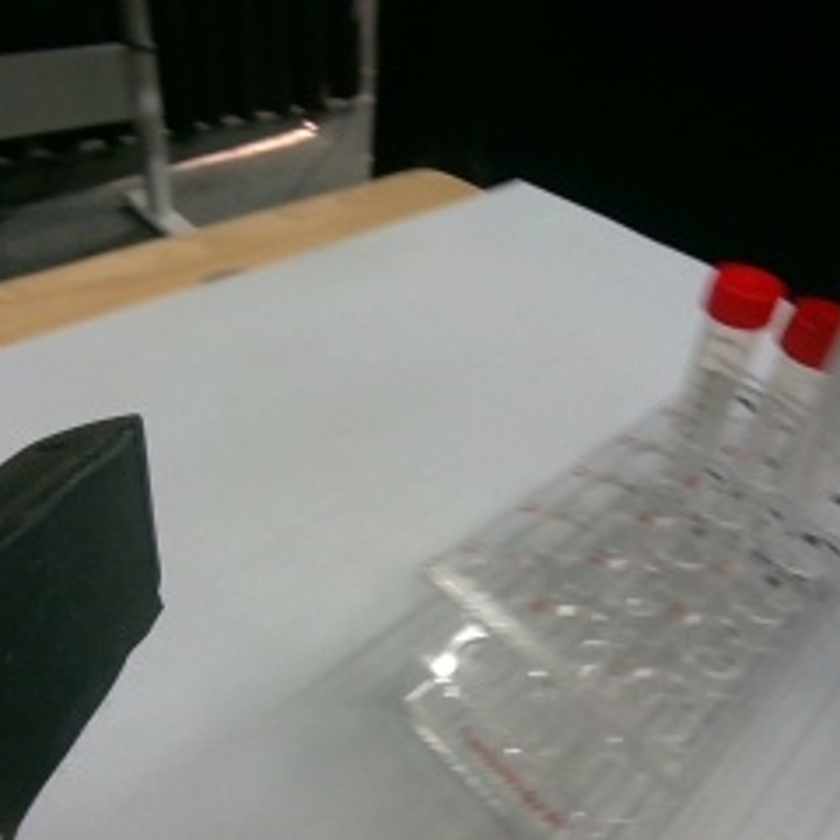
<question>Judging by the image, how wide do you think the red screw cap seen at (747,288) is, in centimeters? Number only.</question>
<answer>1.7</answer>
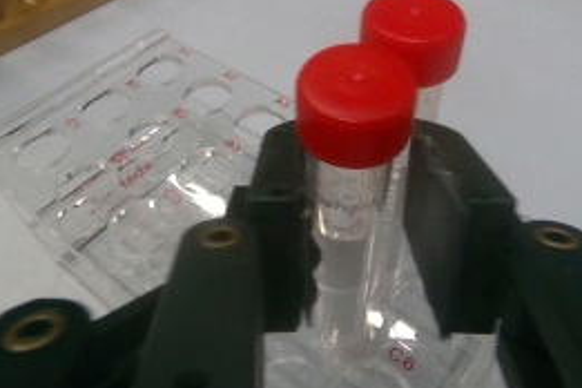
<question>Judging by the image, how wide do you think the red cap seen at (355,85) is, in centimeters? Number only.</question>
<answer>1.6</answer>
